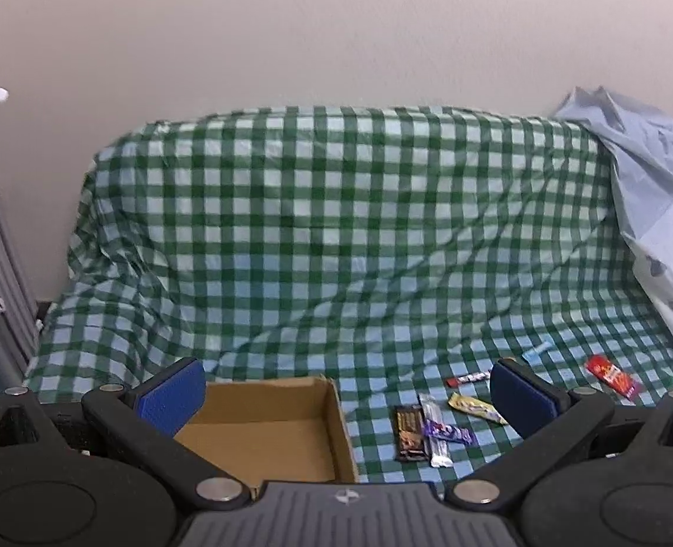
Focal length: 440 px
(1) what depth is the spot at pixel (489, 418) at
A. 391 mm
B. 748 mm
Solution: B
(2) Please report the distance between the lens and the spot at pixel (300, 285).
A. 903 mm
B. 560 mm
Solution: A
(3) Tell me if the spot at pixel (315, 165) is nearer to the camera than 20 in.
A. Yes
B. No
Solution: B
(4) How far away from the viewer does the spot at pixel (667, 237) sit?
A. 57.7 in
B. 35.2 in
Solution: B
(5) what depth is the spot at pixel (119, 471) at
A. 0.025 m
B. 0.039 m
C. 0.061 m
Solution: C
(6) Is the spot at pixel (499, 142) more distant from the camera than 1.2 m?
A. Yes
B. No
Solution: B
